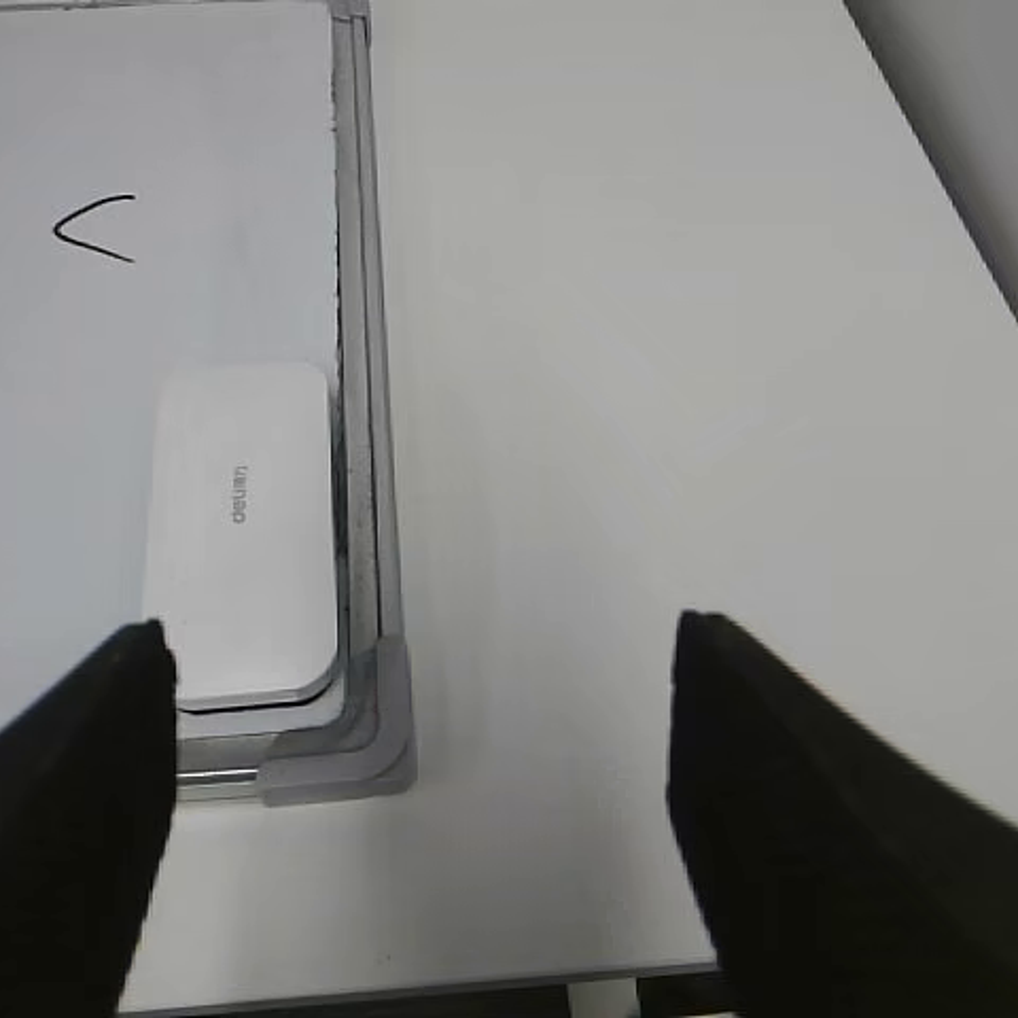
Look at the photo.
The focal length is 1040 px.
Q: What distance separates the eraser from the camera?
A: 13.7 in.
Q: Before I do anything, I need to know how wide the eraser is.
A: 2.5 in.
